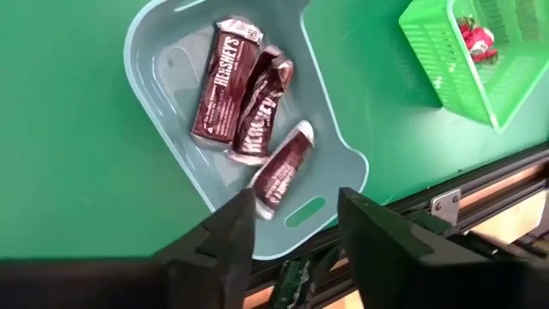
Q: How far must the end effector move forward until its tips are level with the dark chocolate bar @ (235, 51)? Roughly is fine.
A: approximately 10 centimeters
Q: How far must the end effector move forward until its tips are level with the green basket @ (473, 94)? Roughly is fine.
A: approximately 15 centimeters
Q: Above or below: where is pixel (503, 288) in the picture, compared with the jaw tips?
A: below
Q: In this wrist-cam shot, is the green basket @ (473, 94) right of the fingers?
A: yes
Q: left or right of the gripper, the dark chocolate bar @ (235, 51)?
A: left
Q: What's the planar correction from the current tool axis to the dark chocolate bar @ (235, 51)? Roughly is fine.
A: left by 3 centimeters, up by 6 centimeters
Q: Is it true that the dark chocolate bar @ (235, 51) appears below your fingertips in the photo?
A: no
